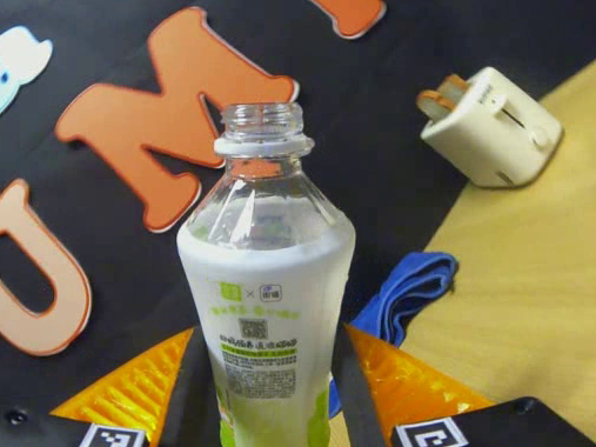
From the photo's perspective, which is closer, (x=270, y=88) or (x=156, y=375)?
(x=156, y=375)

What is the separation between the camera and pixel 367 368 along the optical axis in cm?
11.5

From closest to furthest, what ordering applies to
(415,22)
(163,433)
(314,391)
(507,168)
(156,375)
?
1. (163,433)
2. (156,375)
3. (314,391)
4. (507,168)
5. (415,22)

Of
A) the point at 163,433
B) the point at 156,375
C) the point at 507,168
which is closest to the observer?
the point at 163,433

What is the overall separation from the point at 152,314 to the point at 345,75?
537 mm

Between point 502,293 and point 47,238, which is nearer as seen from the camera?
point 502,293

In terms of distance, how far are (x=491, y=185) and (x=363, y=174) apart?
216 mm

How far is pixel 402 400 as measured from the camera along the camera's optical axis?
97 millimetres

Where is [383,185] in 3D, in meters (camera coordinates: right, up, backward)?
(0.142, 0.068, -0.605)

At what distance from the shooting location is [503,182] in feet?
1.64

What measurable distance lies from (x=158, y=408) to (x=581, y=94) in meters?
0.67

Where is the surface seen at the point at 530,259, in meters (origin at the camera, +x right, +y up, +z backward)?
(0.244, -0.053, -0.341)

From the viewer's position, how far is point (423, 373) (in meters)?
0.11

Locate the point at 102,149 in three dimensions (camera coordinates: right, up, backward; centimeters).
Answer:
(-30.2, 12.1, -51.4)

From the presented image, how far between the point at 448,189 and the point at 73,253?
0.63 metres

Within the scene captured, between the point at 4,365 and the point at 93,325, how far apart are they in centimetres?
23.3

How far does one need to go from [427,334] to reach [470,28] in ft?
1.95

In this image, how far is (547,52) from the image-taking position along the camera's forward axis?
1.648ft

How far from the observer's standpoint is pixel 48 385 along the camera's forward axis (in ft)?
1.57

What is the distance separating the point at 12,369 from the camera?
0.47 metres

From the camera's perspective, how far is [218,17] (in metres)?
0.57

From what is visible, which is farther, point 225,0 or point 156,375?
point 225,0

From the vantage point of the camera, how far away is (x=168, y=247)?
0.53 m
